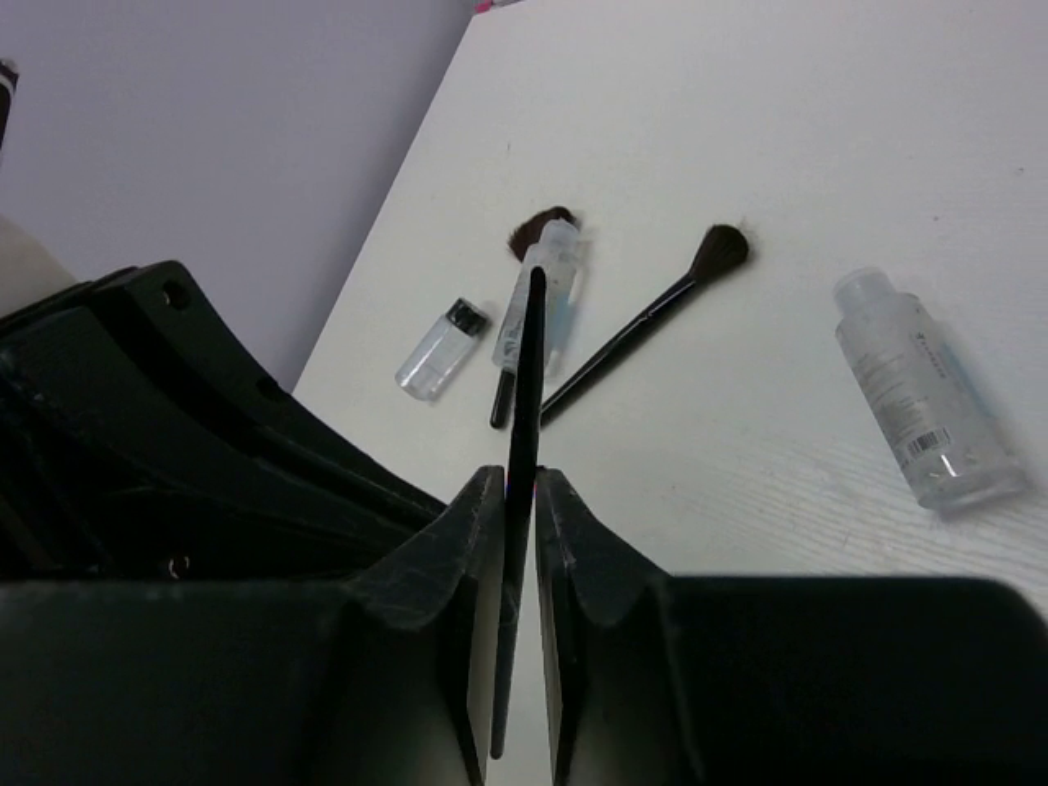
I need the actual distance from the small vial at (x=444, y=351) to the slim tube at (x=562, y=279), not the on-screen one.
12.1 cm

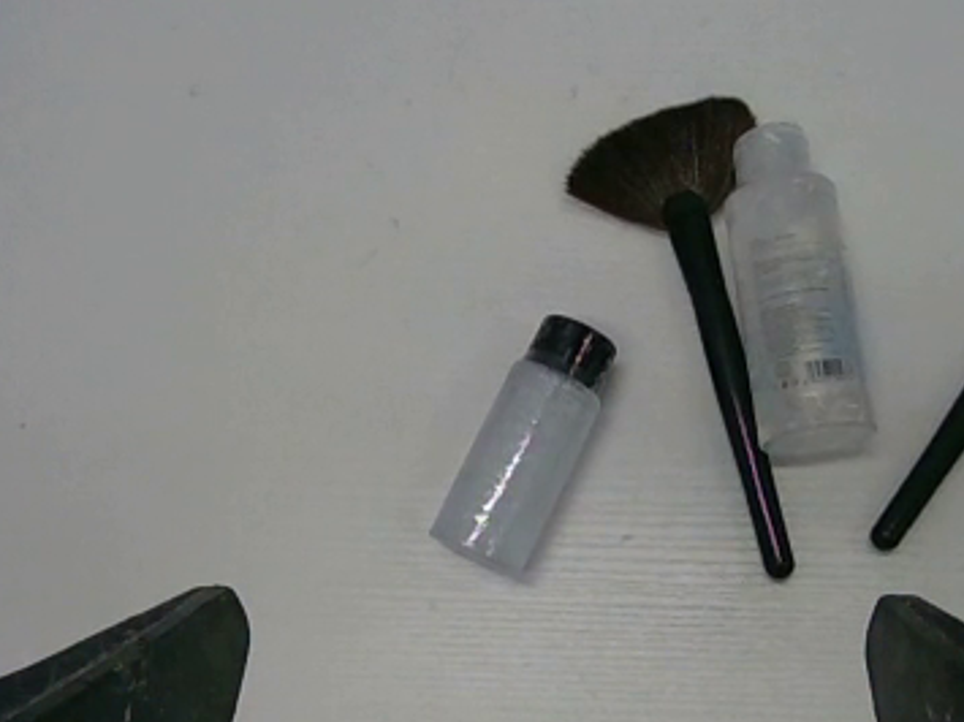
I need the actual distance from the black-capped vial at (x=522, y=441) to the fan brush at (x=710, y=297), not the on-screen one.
9.0 cm

